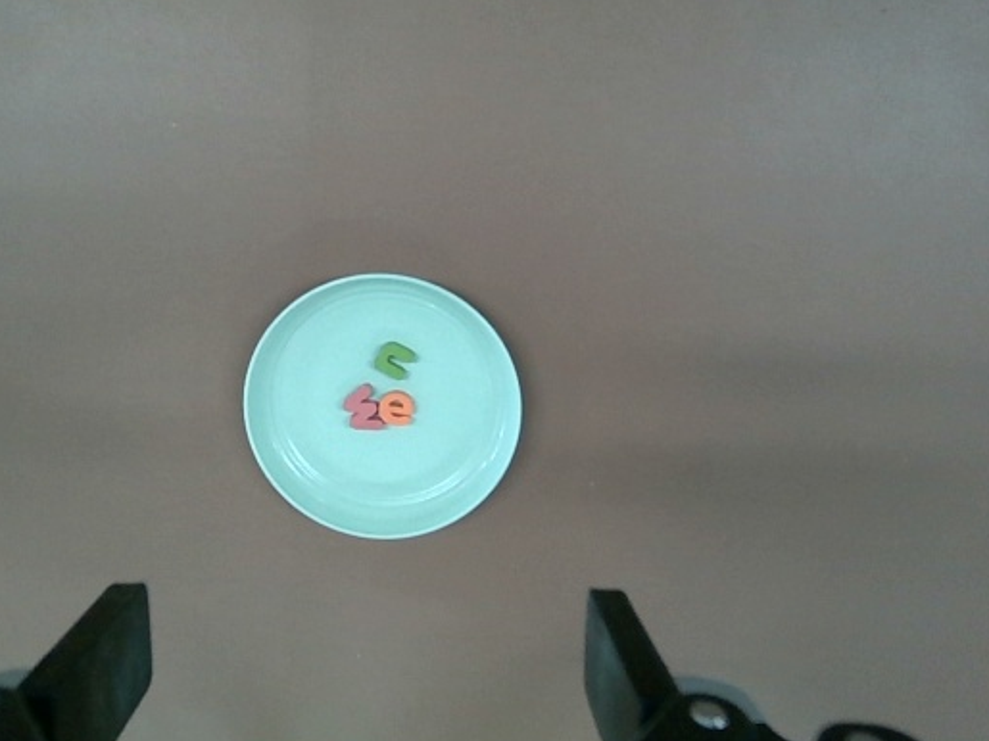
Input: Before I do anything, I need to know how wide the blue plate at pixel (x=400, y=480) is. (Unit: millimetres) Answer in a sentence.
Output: From the image, the width of the blue plate at pixel (x=400, y=480) is estimated at 199 millimetres.
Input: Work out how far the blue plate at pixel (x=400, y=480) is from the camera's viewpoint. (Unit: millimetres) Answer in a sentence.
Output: The distance from the camera to the blue plate at pixel (x=400, y=480) is 563 millimetres.
